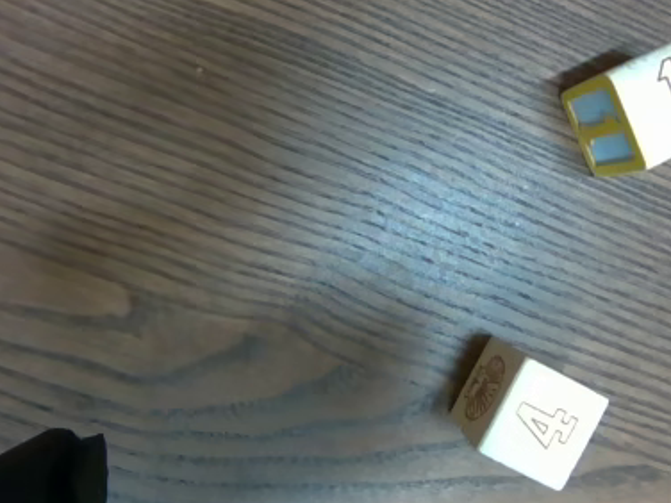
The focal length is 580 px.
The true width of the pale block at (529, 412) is 39mm.
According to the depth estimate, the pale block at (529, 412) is 163mm from the camera.
